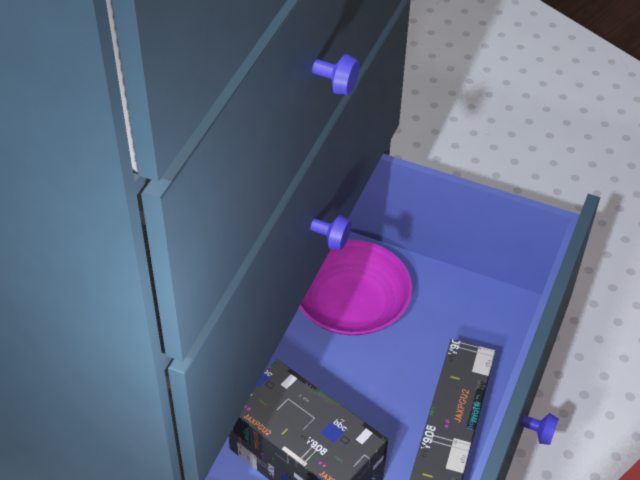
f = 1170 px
i need the depth for the bowl at pixel (358, 290)
Answer in millimeters. Leave out the unit.
Answer: 1183
What depth would a depth sensor at the camera report for the spot at pixel (360, 443), in millimeters? Leave out the unit.
Answer: 992
Quick one: depth of the spot at pixel (282, 394), in millimeters? Leave out the unit.
Answer: 1023
distance camera the spot at pixel (512, 18)
Answer in millimeters. Leave out the unit.
Answer: 1490
From the camera, how far is the spot at pixel (583, 280), in millimeters? Leave out the unit.
Answer: 1217
